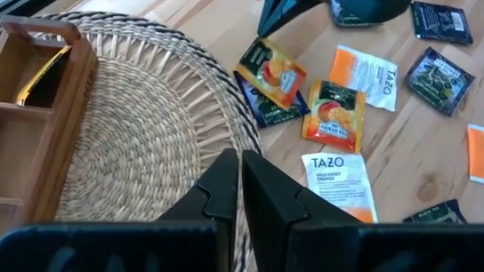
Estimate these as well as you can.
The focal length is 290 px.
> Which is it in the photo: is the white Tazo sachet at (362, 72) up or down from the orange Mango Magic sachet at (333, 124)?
up
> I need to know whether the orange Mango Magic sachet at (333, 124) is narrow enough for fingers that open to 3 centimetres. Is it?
No
